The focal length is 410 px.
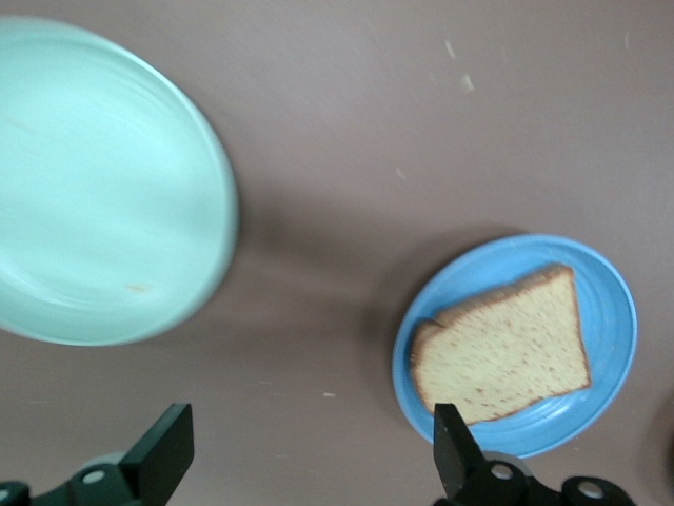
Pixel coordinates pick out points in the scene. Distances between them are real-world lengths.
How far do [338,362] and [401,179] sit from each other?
153 mm

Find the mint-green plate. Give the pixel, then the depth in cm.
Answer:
[96,190], 27.1 cm

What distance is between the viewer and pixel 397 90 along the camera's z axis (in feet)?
0.904

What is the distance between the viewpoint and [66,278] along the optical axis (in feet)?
0.937

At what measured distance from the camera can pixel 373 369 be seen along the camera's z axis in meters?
0.338

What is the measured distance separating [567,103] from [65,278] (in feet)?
1.235

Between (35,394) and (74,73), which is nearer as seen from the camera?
(74,73)

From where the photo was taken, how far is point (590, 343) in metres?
0.338

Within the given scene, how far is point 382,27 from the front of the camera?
0.263 meters

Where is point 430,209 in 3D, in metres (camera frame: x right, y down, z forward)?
(0.066, -0.036, 0.302)

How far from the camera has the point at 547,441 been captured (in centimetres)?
35.0

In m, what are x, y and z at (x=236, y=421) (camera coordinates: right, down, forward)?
(-0.087, 0.137, 0.340)

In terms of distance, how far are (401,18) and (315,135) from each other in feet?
0.305

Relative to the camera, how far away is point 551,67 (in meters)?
0.280

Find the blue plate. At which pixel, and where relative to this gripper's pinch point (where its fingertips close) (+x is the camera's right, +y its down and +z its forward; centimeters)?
[606, 276], offset (21.3, -4.8, 14.5)

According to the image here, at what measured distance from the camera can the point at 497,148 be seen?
29.4 centimetres

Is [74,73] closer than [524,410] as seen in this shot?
Yes

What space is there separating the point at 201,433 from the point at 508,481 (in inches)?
11.91

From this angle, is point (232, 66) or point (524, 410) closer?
point (232, 66)
